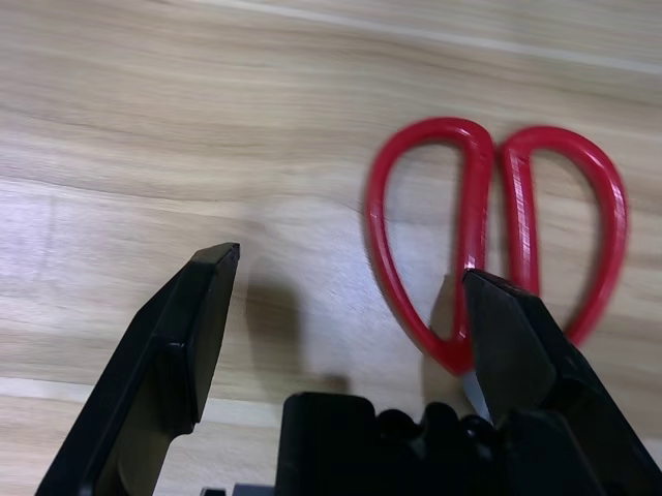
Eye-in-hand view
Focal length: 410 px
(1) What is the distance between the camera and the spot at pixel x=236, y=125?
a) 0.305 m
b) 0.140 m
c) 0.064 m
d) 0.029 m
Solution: b)
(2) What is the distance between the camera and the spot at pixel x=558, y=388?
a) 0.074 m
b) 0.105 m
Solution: a)
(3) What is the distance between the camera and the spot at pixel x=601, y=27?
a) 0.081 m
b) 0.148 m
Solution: b)
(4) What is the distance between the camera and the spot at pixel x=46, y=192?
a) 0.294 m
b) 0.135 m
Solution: b)
